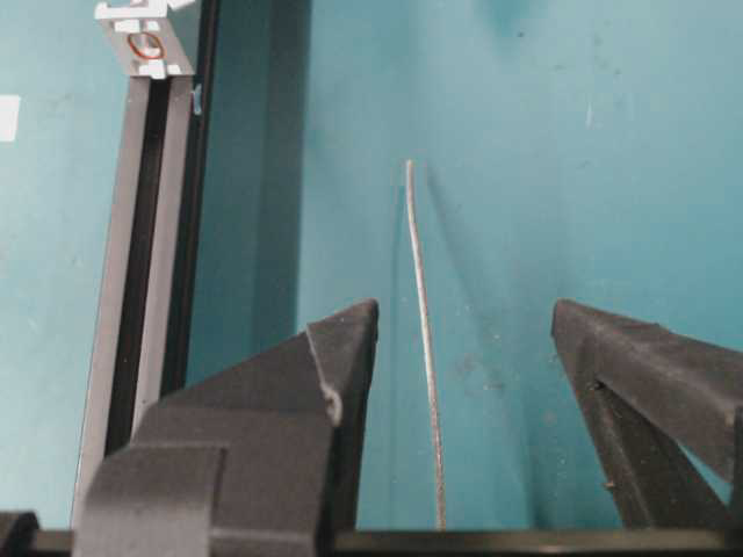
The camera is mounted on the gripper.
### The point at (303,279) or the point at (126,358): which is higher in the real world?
point at (126,358)

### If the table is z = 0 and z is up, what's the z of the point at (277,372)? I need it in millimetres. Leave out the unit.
141

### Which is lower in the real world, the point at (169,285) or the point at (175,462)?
point at (169,285)

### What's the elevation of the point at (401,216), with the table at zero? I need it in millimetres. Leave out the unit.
0

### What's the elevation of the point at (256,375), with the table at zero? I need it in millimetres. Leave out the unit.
143

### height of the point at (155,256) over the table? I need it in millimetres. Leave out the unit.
36

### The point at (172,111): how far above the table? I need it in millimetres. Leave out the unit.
36

